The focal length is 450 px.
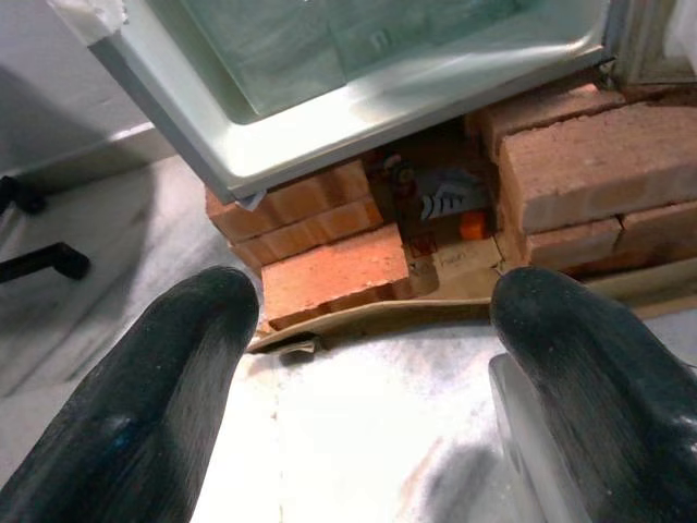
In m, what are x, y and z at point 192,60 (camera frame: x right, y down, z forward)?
(-0.165, -0.209, 0.450)

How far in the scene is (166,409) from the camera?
0.194 ft

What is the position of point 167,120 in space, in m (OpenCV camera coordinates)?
(-0.174, -0.134, 0.412)

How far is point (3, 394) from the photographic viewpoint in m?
0.778

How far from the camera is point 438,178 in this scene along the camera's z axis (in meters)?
0.705

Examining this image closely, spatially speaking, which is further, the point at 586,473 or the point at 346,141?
the point at 346,141

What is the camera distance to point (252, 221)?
57.0 cm

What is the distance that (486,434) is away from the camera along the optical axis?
1.675 ft

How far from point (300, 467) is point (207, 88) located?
458 mm

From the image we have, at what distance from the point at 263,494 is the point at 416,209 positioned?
0.450 metres

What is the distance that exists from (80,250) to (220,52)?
657 millimetres

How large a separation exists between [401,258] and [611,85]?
0.987 feet

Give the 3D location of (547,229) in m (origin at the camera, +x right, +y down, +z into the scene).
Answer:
(0.207, -0.036, 0.467)

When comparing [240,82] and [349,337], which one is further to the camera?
[349,337]

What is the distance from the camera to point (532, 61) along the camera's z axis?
445 millimetres

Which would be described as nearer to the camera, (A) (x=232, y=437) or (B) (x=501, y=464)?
(B) (x=501, y=464)

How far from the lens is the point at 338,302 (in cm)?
59.0

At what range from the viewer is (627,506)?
61 mm

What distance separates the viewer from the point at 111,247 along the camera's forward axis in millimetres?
886

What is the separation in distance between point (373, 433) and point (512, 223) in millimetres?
306

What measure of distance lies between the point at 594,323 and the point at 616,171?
0.414 metres

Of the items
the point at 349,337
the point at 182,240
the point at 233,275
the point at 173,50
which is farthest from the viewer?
the point at 182,240

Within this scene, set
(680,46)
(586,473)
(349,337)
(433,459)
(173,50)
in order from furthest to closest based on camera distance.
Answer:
(349,337), (433,459), (173,50), (680,46), (586,473)
